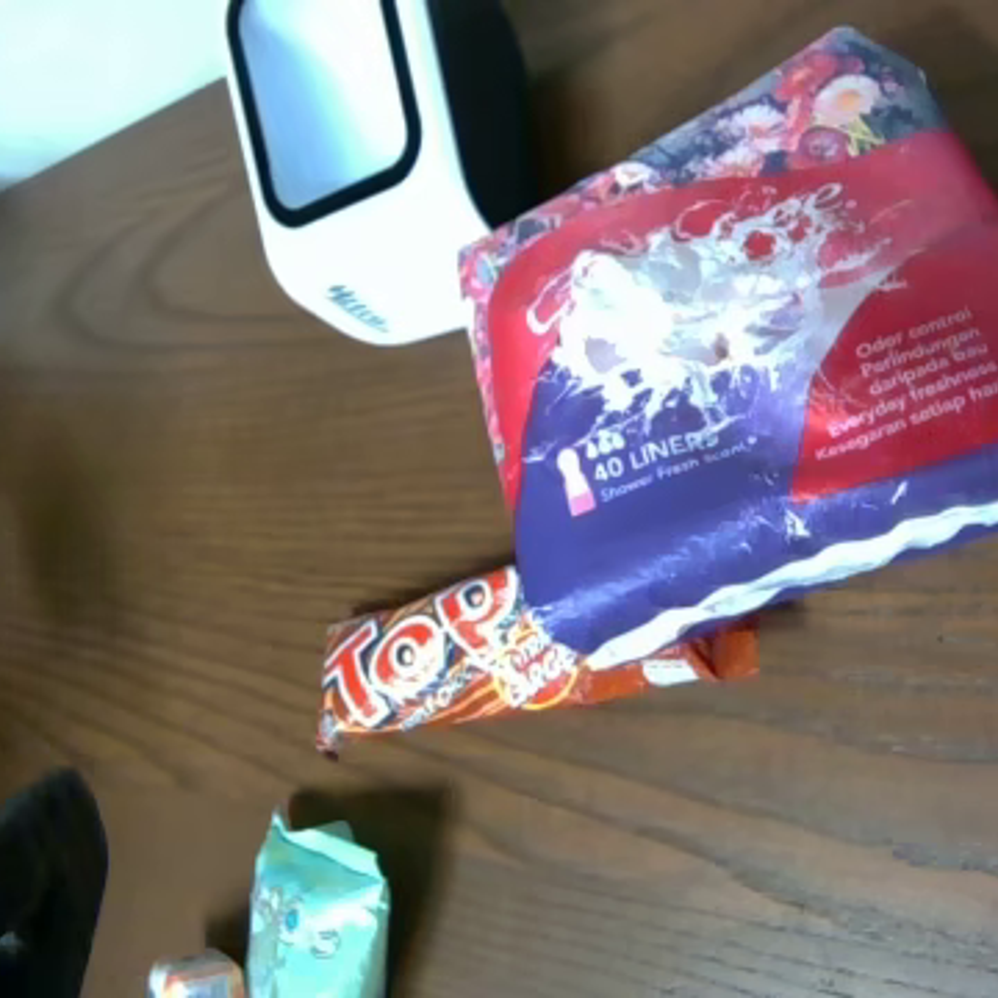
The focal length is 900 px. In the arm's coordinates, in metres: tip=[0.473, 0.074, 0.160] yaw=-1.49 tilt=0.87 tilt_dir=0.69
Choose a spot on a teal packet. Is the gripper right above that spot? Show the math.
Teal packet: pixel (320, 910)
Where the gripper would land: (902, 766)
Offset right in the picture: about -0.178 m
Offset up in the picture: about -0.049 m
Picture right, in the arm's axes = (cos(yaw), sin(yaw)) = (cos(-1.49), sin(-1.49)) = (0.081, -0.997)
Picture up, in the arm's axes = (-sin(yaw), cos(yaw)) = (0.997, 0.081)
Move = offset right * picture right + offset up * picture up = -0.178 * (0.081, -0.997) + (-0.049) * (0.997, 0.081) = (-0.063, 0.173) m
Target = tip + move = (0.473, 0.074) + (-0.063, 0.173) = (0.410, 0.247) m
Length of the move = sqrt((-0.063)^2 + 0.173^2) = 0.184 m
Lined up (within 0.02 m)? 0.184 >= 0.02, so no
